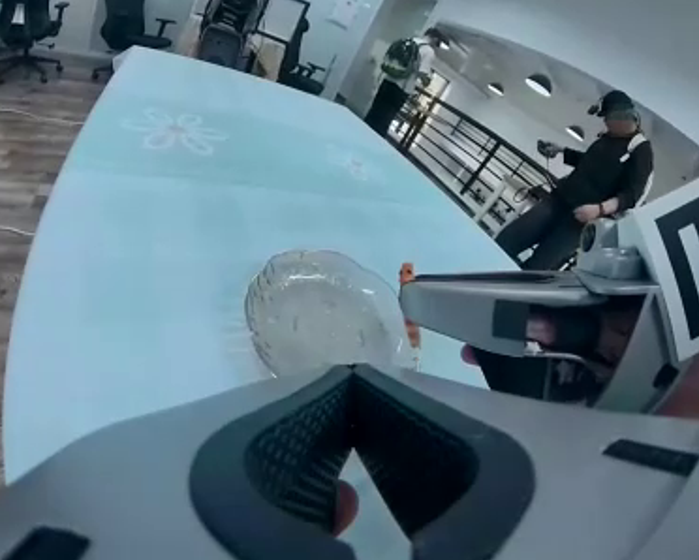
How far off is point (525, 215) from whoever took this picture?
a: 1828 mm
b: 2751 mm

a

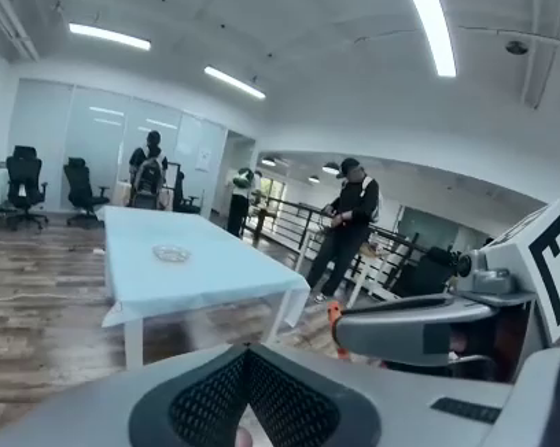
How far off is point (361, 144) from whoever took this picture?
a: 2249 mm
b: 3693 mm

b

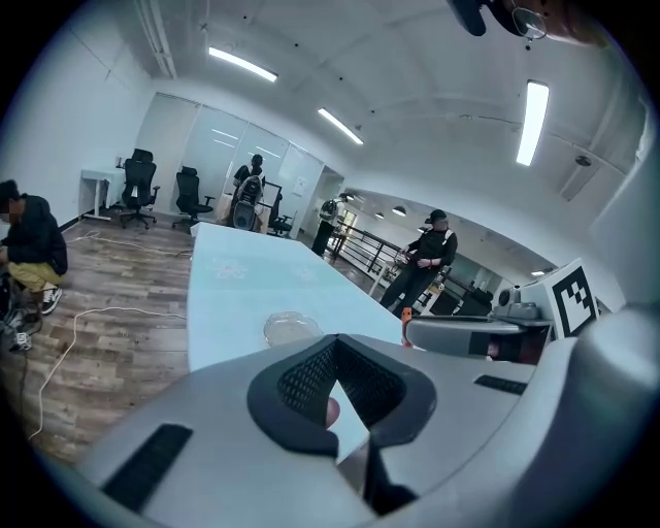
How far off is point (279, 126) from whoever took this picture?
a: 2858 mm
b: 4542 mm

a

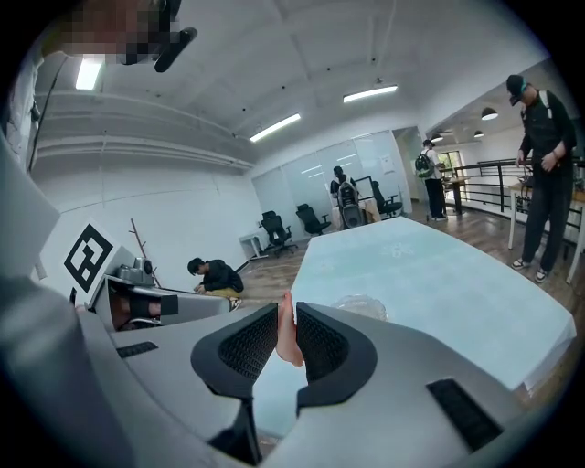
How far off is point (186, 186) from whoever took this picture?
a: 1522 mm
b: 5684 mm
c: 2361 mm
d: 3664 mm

c

